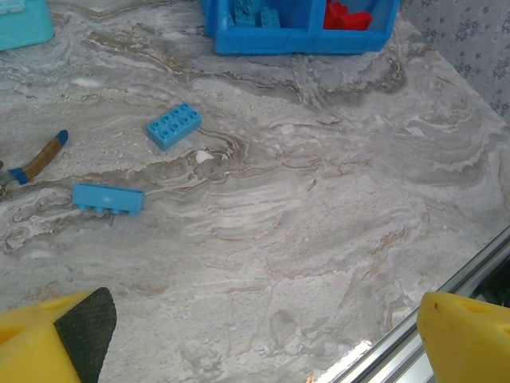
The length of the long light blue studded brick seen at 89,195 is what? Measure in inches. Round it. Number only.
3
